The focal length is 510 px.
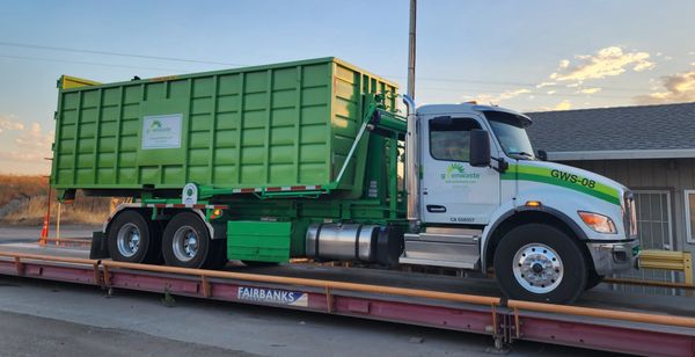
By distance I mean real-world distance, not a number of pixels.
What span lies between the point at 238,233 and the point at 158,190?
2223mm

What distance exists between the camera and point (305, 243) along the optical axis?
802 cm

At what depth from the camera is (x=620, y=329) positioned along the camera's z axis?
4586 mm

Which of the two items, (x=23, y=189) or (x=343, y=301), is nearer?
(x=343, y=301)

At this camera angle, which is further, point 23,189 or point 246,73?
point 23,189

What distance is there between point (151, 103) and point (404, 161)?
5.09 m

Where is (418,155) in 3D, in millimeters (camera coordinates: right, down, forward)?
(966, -306, 6852)

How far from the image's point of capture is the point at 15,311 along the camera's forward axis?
23.3 feet

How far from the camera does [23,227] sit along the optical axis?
30.5 metres

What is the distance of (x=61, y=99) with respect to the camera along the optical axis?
33.6 ft

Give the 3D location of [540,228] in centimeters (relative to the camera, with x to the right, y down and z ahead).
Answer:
(221, 58, 579)

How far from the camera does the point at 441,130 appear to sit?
6.82 meters

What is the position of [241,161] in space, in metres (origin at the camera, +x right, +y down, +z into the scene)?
(-1.75, -0.28, 8.35)

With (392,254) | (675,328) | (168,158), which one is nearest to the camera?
(675,328)

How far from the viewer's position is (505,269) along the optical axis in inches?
231

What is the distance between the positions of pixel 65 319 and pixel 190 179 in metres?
2.98

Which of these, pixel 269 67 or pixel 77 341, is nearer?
pixel 77 341

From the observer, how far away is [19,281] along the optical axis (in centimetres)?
969

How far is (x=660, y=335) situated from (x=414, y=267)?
5.92 meters

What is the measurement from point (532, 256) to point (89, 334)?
522 centimetres

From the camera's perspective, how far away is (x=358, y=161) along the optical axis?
7.89 metres

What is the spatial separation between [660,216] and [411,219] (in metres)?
6.27

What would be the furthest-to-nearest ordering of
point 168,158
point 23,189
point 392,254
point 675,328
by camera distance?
point 23,189, point 168,158, point 392,254, point 675,328
